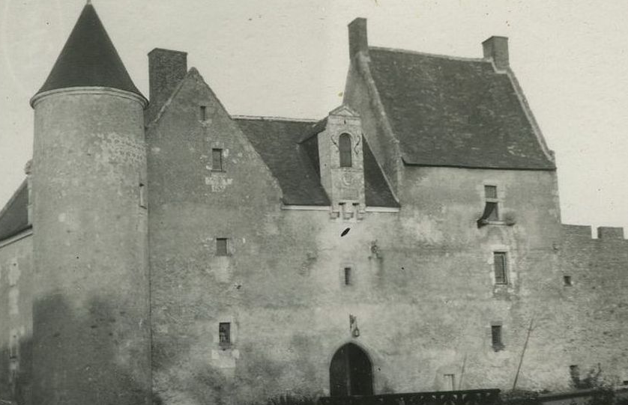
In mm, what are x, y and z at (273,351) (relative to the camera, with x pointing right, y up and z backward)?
(-1328, -4942, -30069)

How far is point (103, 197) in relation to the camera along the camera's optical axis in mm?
26911

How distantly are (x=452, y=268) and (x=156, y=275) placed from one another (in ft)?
37.2

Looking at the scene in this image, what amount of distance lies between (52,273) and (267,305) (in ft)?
24.4

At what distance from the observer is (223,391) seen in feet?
95.1

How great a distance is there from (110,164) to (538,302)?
17.5 m

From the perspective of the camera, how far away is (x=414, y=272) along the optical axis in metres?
33.0

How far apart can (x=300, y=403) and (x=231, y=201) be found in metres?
7.29

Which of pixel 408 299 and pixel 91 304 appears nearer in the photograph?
pixel 91 304

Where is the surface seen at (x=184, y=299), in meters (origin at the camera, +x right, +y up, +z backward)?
(-4.13, -3.09, -28.94)

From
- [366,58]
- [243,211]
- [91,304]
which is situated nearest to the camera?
[91,304]

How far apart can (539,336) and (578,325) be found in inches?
82.2

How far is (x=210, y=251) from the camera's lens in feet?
97.6

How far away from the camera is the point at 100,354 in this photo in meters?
25.7

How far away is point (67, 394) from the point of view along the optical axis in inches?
993

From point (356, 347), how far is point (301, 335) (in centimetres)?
248

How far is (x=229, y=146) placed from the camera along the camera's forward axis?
30619mm

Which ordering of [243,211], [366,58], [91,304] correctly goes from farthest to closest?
[366,58], [243,211], [91,304]

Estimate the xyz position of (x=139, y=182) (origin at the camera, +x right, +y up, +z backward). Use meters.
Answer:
(-5.39, 0.63, -28.05)

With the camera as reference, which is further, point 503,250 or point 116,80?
point 503,250

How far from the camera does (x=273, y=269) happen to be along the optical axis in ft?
101

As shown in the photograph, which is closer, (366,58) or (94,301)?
(94,301)

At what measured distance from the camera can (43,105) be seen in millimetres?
27477
